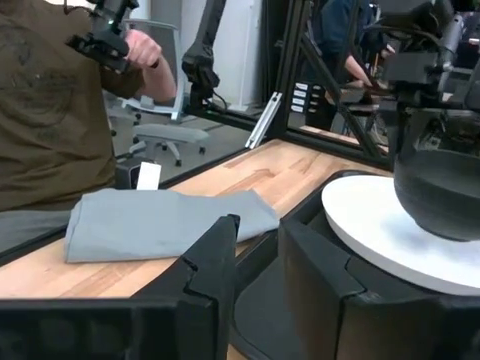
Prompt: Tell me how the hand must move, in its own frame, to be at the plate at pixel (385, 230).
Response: Right by 19.2 centimeters, down by 15.9 centimeters and forward by 28.6 centimeters.

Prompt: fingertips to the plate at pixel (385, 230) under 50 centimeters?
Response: Yep.

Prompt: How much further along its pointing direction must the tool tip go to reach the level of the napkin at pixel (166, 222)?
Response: 26.2 centimeters.

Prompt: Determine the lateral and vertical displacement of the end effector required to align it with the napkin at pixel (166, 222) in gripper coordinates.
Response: Left by 9.2 centimeters and down by 13.5 centimeters.

